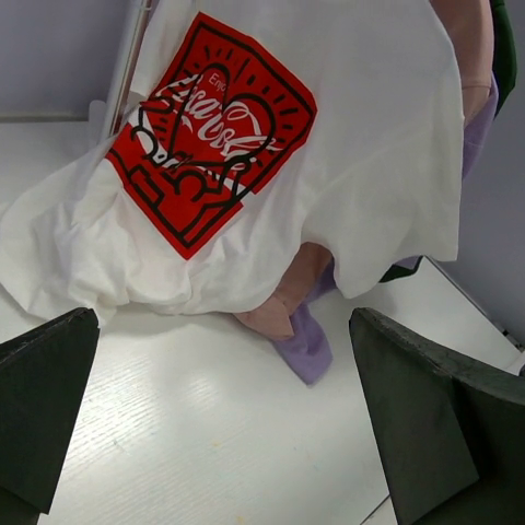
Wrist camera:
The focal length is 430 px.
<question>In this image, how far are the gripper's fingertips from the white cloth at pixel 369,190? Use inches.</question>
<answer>Distance is 16.1 inches.</answer>
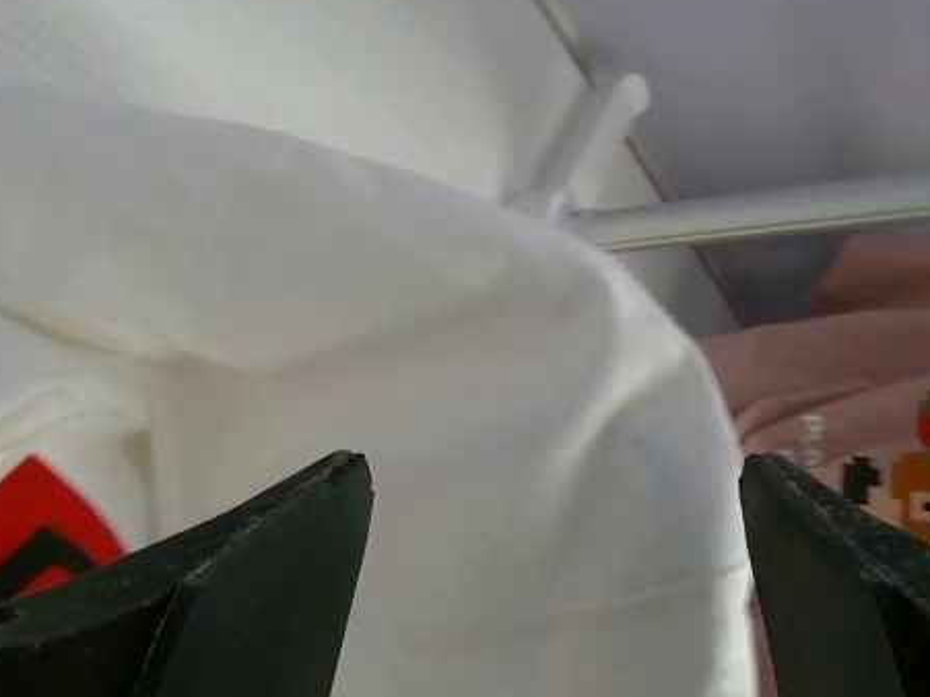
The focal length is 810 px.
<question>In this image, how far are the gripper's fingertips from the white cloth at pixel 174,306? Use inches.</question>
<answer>Distance is 3.3 inches.</answer>
